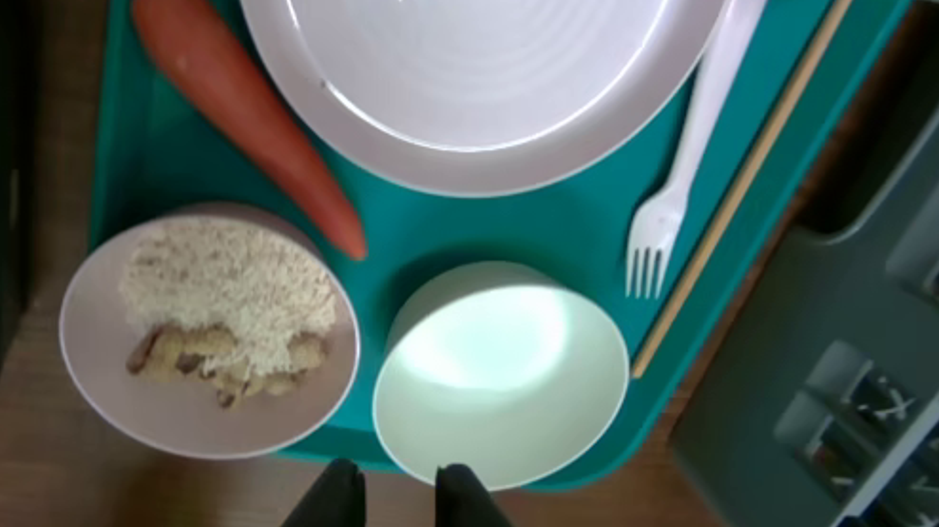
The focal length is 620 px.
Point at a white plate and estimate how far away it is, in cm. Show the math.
Location: (481, 48)
Endpoints: (265, 60), (696, 60)
Size in the image = 696 - 265 = 431 px
Physical size ≈ 17.0 cm
Distance from the camera = focal length × physical size / size in the image = 620 × 17.0 / 431 = 24.5 cm
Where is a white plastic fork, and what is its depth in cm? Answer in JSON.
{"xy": [662, 210], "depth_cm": 29.3}
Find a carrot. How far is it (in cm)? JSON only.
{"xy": [198, 56], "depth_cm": 21.7}
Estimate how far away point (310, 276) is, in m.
0.278
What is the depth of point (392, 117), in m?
0.261
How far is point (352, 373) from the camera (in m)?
0.267
